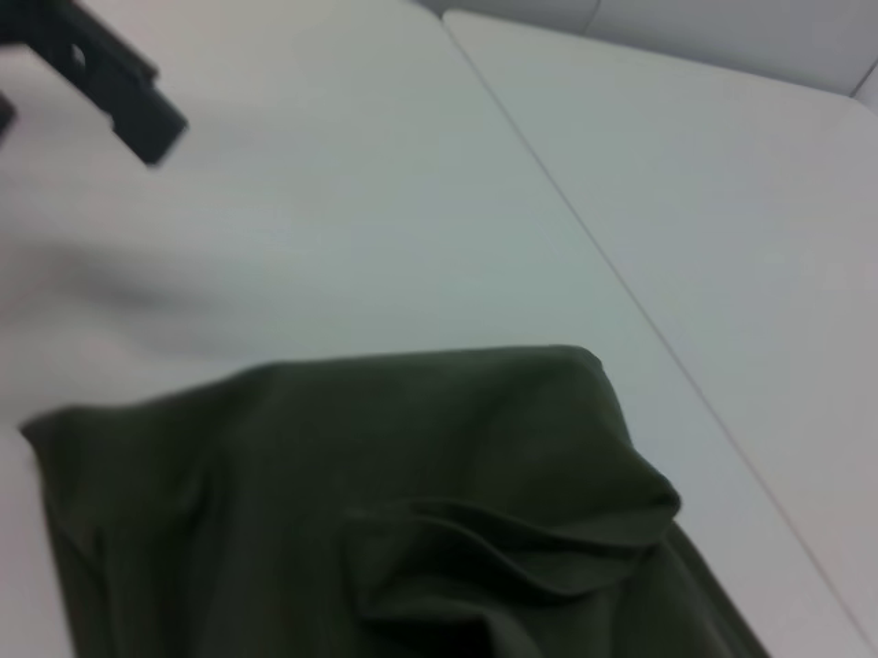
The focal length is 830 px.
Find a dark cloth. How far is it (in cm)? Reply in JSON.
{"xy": [221, 561], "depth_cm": 27.2}
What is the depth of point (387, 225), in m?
0.47
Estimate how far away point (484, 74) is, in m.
0.67
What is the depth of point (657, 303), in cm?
50.7
